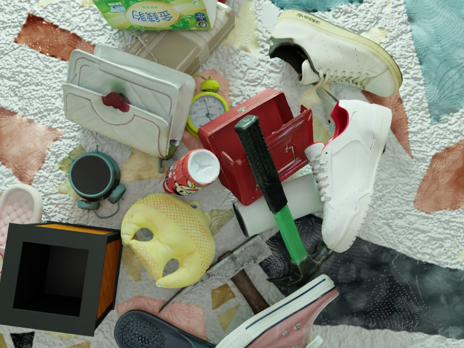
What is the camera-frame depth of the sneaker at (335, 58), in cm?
76.5
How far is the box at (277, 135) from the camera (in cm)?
73.6
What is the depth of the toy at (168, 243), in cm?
74.7
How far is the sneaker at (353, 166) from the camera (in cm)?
68.7
